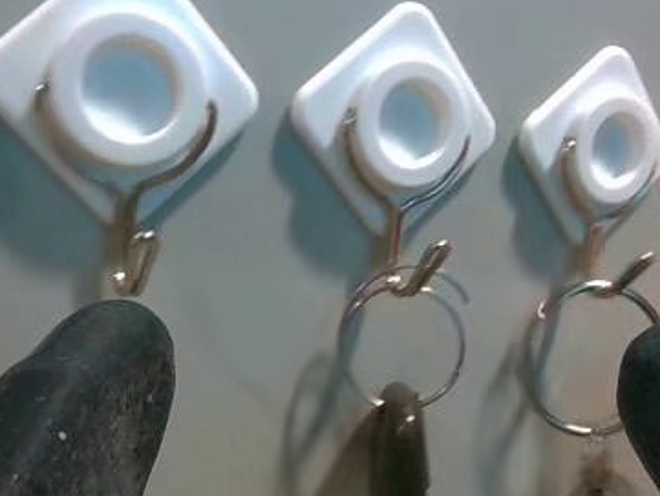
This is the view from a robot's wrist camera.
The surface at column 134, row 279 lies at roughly 15.0 cm from the camera.
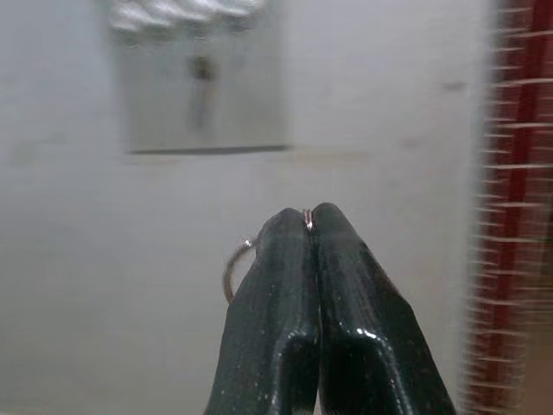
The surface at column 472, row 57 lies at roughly 46.5 cm from the camera.
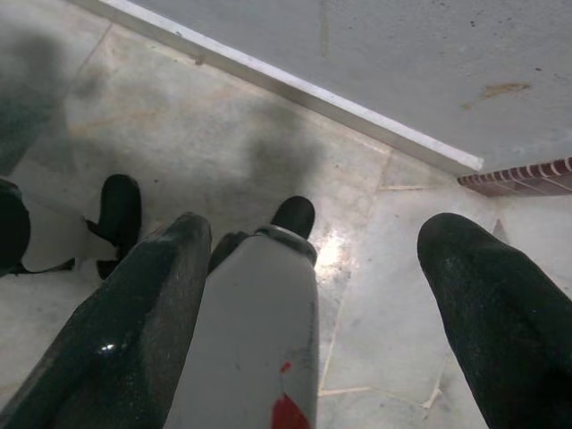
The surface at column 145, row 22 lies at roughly 54.3 cm from the camera.
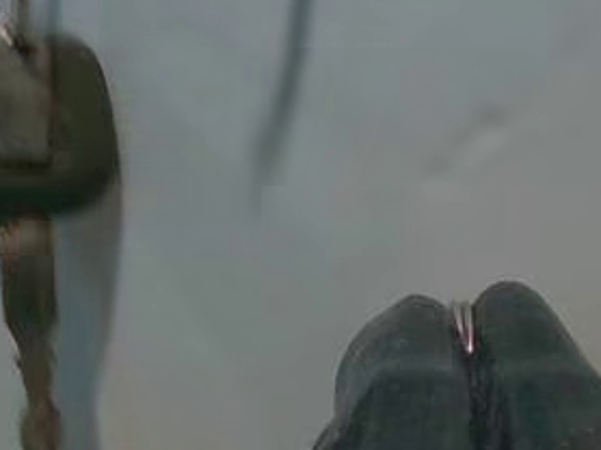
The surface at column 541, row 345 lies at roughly 8.5 cm from the camera.
